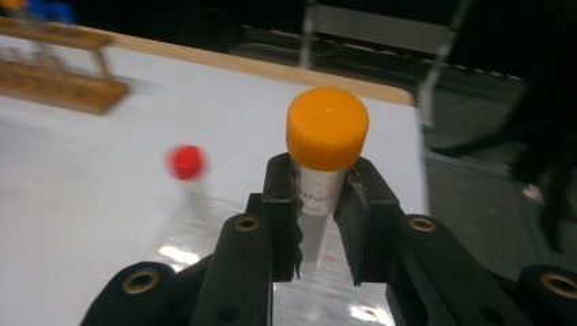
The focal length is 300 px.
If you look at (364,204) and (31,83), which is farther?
(31,83)

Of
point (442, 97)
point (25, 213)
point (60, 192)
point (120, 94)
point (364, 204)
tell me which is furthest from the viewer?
point (442, 97)

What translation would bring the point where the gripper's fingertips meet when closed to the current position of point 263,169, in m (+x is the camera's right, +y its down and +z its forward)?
(-0.038, 0.001, 0.235)

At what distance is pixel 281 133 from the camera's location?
0.40 metres

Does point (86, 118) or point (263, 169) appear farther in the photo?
point (86, 118)

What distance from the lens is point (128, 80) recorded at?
469mm

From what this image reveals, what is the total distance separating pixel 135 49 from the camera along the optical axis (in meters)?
0.60

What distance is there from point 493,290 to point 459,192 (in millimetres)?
1332

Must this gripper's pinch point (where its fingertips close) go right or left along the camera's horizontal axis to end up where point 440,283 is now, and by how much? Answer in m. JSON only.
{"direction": "right", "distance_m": 0.018}

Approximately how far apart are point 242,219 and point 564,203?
4.612ft

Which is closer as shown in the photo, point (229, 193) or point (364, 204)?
point (364, 204)

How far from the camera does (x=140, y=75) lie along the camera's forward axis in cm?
48.4

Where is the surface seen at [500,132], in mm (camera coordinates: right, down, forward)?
(870, -124, 1204)

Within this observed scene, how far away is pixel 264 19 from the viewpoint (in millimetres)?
2182

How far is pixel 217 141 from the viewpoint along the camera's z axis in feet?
1.24

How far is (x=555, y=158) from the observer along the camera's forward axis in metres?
1.12

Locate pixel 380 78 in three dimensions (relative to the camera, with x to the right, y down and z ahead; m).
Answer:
(0.579, -0.531, 1.852)

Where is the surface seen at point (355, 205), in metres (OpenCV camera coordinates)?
(0.018, 0.012, 0.079)

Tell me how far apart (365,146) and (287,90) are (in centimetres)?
16.7

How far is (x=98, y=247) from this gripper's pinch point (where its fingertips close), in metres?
0.24

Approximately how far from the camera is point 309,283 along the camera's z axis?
249mm

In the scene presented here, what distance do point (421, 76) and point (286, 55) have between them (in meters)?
0.90

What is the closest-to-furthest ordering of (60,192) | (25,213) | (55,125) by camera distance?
1. (25,213)
2. (60,192)
3. (55,125)

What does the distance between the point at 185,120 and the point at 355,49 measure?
200.0 centimetres

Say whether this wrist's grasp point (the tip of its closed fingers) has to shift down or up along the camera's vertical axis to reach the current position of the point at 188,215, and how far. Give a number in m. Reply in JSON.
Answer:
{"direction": "down", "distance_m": 0.046}

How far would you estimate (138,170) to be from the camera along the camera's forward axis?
1.092 ft

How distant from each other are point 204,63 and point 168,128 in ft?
0.77
